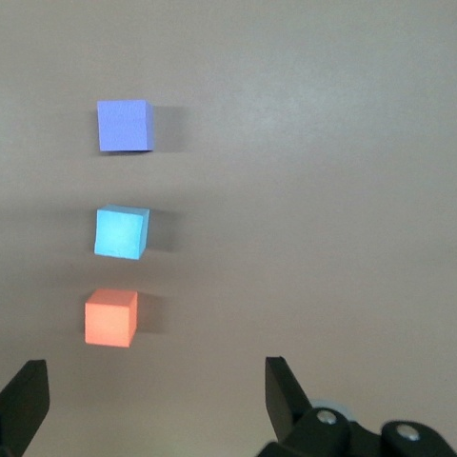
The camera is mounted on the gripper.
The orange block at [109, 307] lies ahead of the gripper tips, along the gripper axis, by thirty-four centimetres.
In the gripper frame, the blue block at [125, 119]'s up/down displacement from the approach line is sixteen centimetres up.
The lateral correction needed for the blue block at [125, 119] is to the left.
